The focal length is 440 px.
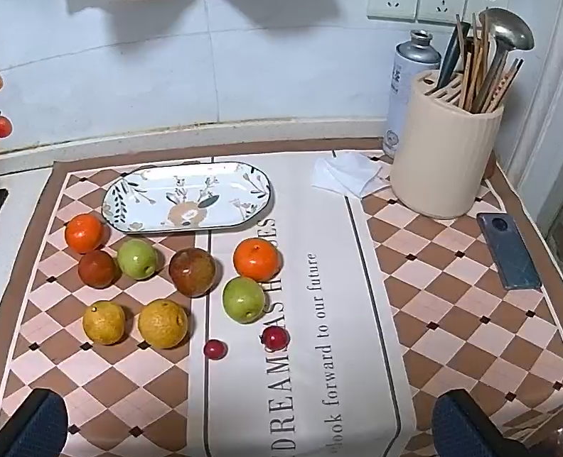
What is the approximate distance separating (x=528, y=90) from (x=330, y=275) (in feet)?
1.788

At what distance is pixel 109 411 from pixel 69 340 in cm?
12.9

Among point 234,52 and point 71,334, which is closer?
point 71,334

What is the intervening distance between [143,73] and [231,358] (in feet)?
1.693

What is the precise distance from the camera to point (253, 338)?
553 mm

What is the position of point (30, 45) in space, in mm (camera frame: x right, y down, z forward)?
(-434, -336, 639)

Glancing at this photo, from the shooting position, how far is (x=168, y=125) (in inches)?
32.02

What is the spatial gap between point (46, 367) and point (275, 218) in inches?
16.27

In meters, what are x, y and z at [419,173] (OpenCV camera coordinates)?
(0.218, -0.089, 0.669)

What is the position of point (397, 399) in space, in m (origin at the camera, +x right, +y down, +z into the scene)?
(0.144, 0.204, 0.492)

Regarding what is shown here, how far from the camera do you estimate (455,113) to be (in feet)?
1.866

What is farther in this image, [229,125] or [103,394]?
[229,125]

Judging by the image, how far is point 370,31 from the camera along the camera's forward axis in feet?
2.315

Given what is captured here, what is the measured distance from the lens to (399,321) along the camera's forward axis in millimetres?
570

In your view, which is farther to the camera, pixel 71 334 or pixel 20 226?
pixel 20 226

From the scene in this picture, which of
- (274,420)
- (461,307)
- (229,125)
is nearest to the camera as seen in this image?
(274,420)

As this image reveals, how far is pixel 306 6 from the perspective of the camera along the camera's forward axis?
2.181 ft

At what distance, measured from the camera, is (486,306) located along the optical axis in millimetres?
584

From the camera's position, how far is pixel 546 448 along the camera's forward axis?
88.6 centimetres

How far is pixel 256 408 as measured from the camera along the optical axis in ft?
1.597

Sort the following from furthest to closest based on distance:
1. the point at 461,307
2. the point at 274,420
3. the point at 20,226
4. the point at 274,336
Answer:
the point at 20,226
the point at 461,307
the point at 274,336
the point at 274,420

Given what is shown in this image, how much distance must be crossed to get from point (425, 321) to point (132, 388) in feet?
1.300

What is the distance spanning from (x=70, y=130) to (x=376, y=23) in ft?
1.999
